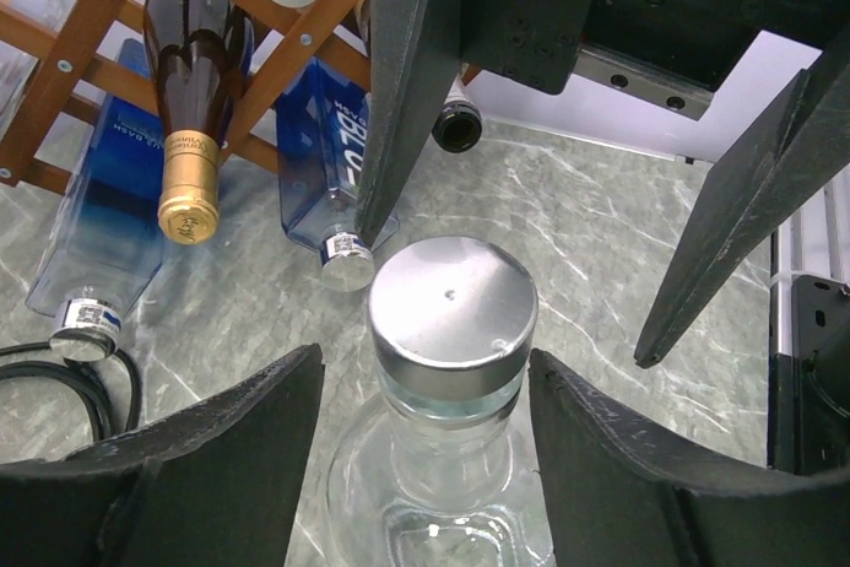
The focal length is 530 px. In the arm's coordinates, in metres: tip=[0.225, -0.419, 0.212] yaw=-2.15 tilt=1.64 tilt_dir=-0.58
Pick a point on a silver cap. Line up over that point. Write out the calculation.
Silver cap: at (453, 297)
Where the gripper would land: (424, 359)
Error right in the picture ~ 0.008 m
Error up in the picture ~ -0.018 m, after correcting for the viewing angle (in raw pixels, the point is above the landing spot)
Picture right, in the arm's axes = (cos(yaw), sin(yaw)) = (cos(-2.15), sin(-2.15)) = (-0.547, -0.837)
Picture up, in the arm's axes = (-sin(yaw), cos(yaw)) = (0.837, -0.547)
Move = error right * picture right + error up * picture up = 0.008 * (-0.547, -0.837) + (-0.018) * (0.837, -0.547) = (-0.019, 0.003) m
Goal = tip + move = (0.225, -0.419) + (-0.019, 0.003) = (0.206, -0.416) m
Length of the move = sqrt((-0.019)**2 + 0.003**2) = 0.019 m
Lined up before moving (within 0.02 m)? 0.019 < 0.02, so yes
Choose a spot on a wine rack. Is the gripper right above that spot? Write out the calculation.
Wine rack: at (63, 48)
Where the gripper would land: (424, 359)
Error right in the picture ~ -0.237 m
Error up in the picture ~ 0.249 m
Picture right, in the arm's axes = (cos(yaw), sin(yaw)) = (cos(-2.15), sin(-2.15)) = (-0.547, -0.837)
Picture up, in the arm's axes = (-sin(yaw), cos(yaw)) = (0.837, -0.547)
Move = error right * picture right + error up * picture up = -0.237 * (-0.547, -0.837) + 0.249 * (0.837, -0.547) = (0.338, 0.062) m
Goal = tip + move = (0.225, -0.419) + (0.338, 0.062) = (0.563, -0.357) m
Length of the move = sqrt(0.338**2 + 0.062**2) = 0.344 m
Lined up (within 0.02 m)? 0.344 >= 0.02, so no
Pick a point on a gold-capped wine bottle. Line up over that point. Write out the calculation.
Gold-capped wine bottle: at (196, 30)
Where the gripper would land: (424, 359)
Error right in the picture ~ -0.165 m
Error up in the picture ~ 0.283 m
Picture right, in the arm's axes = (cos(yaw), sin(yaw)) = (cos(-2.15), sin(-2.15)) = (-0.547, -0.837)
Picture up, in the arm's axes = (-sin(yaw), cos(yaw)) = (0.837, -0.547)
Move = error right * picture right + error up * picture up = -0.165 * (-0.547, -0.837) + 0.283 * (0.837, -0.547) = (0.327, -0.017) m
Goal = tip + move = (0.225, -0.419) + (0.327, -0.017) = (0.552, -0.436) m
Length of the move = sqrt(0.327**2 + (-0.017)**2) = 0.327 m
Lined up before moving (within 0.02 m)? 0.327 >= 0.02, so no
